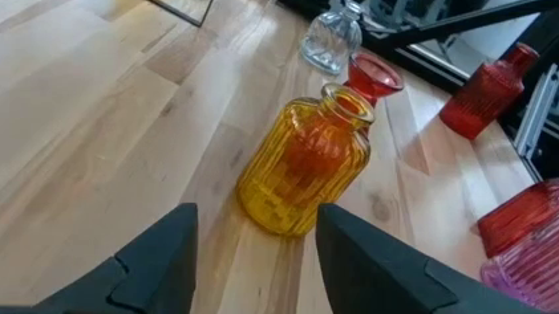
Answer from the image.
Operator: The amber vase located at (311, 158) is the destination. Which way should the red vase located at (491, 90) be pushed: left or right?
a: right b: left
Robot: b
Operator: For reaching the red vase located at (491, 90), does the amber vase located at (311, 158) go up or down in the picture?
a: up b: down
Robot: a
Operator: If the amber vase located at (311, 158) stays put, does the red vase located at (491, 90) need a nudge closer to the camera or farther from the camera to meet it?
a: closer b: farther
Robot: a
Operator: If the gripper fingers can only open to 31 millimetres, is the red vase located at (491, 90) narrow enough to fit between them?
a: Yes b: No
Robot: b
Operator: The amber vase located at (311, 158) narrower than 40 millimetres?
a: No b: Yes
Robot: a
